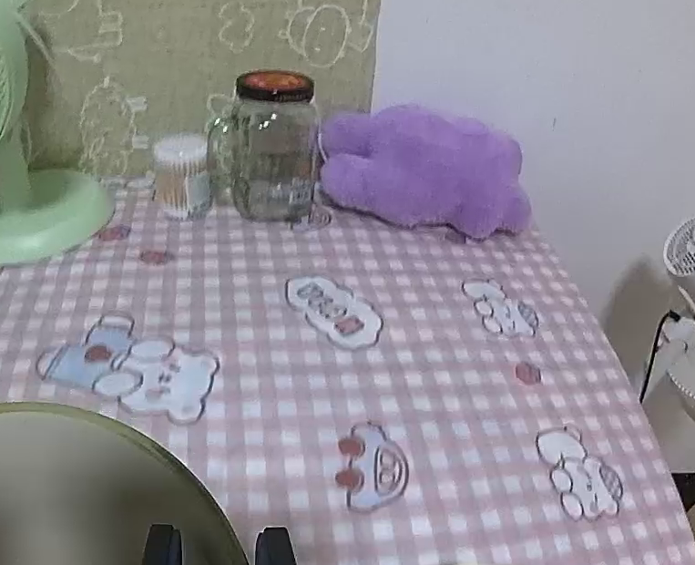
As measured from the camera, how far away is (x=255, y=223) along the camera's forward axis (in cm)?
55.5

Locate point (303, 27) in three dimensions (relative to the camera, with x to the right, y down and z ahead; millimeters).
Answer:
(-32, -270, 552)

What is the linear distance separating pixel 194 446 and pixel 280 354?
104 millimetres

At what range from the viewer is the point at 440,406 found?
39.6 cm

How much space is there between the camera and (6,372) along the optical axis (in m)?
0.355

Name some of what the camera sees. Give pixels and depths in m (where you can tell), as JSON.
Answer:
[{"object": "purple plush toy", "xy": [429, 166], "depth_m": 0.558}, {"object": "glass jar", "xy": [274, 143]}, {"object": "bowl", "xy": [1, 535], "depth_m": 0.121}, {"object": "checked tablecloth", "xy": [402, 371], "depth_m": 0.418}]

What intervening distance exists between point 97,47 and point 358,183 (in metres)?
0.309

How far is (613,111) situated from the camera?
640mm

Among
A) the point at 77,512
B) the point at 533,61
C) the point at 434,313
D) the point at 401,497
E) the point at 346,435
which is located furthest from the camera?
the point at 533,61

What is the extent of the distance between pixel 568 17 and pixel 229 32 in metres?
0.379

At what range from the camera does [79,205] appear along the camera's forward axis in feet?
1.683

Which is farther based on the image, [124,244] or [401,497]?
[124,244]

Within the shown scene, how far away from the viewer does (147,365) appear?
0.382 metres

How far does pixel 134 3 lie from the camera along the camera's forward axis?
1.652 ft

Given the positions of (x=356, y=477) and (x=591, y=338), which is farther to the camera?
(x=591, y=338)

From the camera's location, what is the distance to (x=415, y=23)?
0.562 meters

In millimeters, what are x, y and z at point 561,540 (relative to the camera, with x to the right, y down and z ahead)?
(147, 155, 320)

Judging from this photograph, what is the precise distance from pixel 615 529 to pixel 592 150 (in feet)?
1.621
